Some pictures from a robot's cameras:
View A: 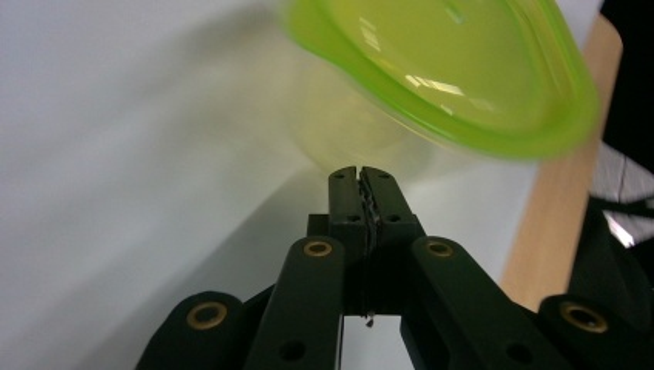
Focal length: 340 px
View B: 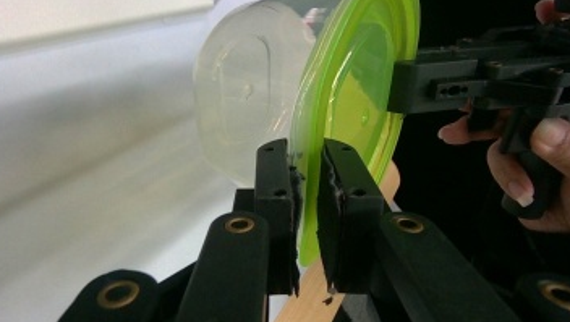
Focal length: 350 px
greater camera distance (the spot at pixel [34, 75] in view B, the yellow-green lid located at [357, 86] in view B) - The spot at pixel [34, 75] in view B
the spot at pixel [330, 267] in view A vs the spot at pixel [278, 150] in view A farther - The spot at pixel [278, 150] in view A
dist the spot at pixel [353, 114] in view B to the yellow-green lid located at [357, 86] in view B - 0.013 metres
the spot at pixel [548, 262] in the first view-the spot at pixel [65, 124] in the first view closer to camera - The spot at pixel [65, 124] in the first view
